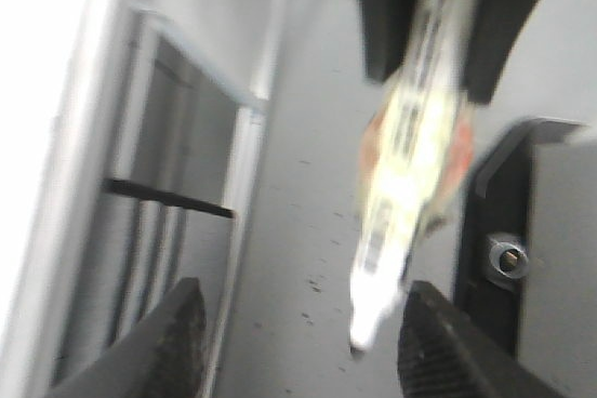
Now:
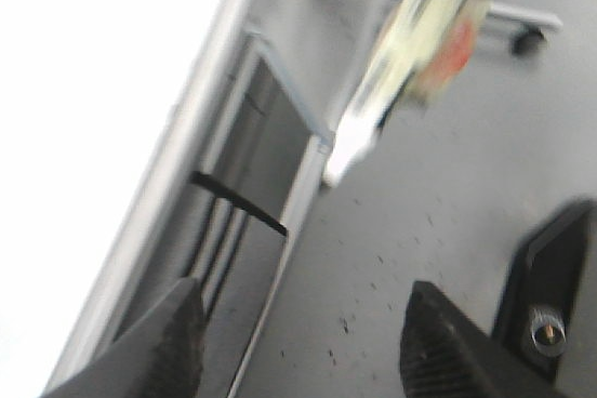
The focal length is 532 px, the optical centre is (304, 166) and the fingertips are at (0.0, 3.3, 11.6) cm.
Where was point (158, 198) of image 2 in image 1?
[59, 230]
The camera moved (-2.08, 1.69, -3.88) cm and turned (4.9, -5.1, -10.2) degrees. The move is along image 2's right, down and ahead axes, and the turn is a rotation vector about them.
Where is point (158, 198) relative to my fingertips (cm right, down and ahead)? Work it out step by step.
Same point in image 1: (59, 230)
Lens distortion: small
Without the rotation = (59, 230) rotated by (-4.9, 5.1, 10.2) degrees = (101, 234)
Shift in x = 101 − 158 = -57 px
Pixels from centre = 101 − 304 = -203 px
Depth = (focal length × move right − pixels from centre × move ahead) / shift = (532 × (-2.08) − (-203) × (-3.88)) / (-57) = (-1106.56 − 787.64) / (-57) = -1894.2 / (-57) = 33.2 cm
Right of the camera = (x − centre x) × depth / focal length = (158 − 304) × 33.2 / 532 = -9.1 cm
Down from the camera = (y − centre y) × depth / focal length = (198 − 166) × 33.2 / 532 = 2.0 cm
From the fingertips = (right, down, depth) − fingertips = (-9.1, 2.0, 33.2) − (0.0, 3.3, 11.6) = (-9.1, -1.3, 21.6) cm
Would the fingertips close on that exact spot? no
